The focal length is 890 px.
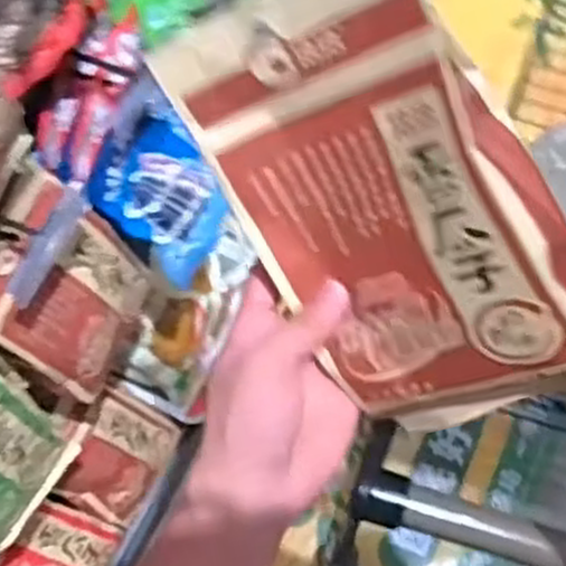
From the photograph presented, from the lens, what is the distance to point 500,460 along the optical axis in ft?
4.629

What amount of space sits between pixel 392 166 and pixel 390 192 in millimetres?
13

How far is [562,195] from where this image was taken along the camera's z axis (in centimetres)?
88.1

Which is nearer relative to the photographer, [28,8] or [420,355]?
[420,355]

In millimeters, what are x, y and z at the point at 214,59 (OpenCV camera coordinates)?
(-29, -96, 383)

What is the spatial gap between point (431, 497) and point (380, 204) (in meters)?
0.201

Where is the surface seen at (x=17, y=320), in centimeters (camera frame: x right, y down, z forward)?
(-23.0, 3.2, 78.3)

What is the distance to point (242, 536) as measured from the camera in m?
0.396

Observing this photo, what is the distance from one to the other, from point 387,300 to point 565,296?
0.258ft

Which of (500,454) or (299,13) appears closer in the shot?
(299,13)

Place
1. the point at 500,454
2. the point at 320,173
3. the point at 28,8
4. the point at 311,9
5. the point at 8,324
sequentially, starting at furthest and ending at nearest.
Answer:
the point at 500,454 → the point at 8,324 → the point at 28,8 → the point at 320,173 → the point at 311,9

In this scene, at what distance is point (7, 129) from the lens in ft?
2.023

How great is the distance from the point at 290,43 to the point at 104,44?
20.08 inches

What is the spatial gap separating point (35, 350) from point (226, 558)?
461 mm

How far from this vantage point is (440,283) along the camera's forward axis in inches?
15.16

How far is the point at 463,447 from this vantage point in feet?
4.622

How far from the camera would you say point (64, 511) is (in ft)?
3.620

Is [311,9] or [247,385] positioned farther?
[247,385]

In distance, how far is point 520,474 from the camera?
1407mm

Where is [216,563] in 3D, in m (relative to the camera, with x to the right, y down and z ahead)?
(-0.029, 0.121, 0.390)

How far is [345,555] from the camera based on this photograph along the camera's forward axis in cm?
122.8

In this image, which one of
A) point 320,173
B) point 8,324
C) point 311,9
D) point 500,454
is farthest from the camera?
point 500,454

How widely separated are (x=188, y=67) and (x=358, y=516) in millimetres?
268
